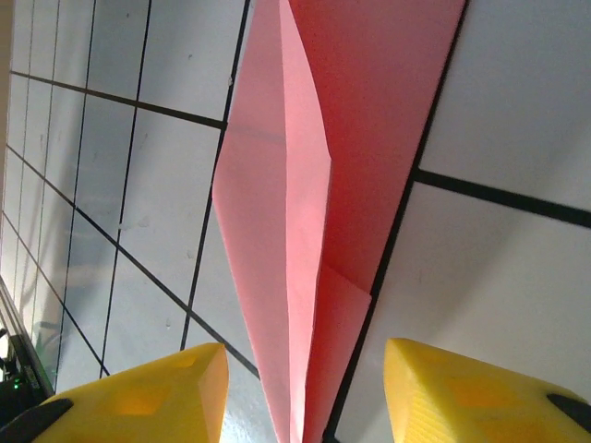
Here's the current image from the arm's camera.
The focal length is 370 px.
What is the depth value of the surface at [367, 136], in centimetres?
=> 12.3 cm
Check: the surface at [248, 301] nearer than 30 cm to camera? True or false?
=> true
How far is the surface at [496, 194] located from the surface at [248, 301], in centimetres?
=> 11.0 cm
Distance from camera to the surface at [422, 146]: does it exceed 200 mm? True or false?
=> false
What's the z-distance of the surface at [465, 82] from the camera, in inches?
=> 4.0 in
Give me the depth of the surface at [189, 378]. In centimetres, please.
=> 7.1 cm
